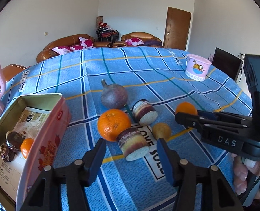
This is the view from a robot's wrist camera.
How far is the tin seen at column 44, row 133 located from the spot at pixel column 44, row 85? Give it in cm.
Roughly 23.2 centimeters.
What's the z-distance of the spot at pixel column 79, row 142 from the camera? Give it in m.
0.141 meters from the camera.
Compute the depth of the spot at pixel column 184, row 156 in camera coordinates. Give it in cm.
Roughly 13.0 centimeters.
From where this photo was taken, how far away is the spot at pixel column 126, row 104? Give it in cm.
I'd estimate 21.2 centimeters.
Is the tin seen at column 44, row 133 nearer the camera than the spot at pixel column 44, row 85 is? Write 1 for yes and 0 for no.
1
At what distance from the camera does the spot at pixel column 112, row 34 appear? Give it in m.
3.164 meters from the camera.
